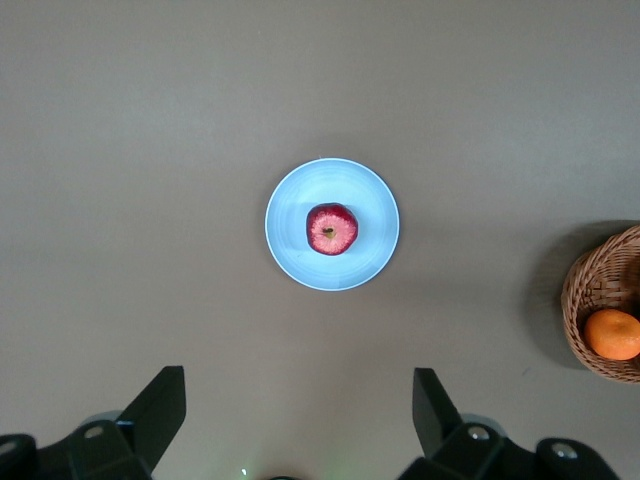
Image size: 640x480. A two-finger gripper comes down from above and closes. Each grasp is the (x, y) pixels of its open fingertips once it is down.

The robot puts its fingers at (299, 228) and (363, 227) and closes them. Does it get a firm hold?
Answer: Yes

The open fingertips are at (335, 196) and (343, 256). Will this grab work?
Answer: Yes

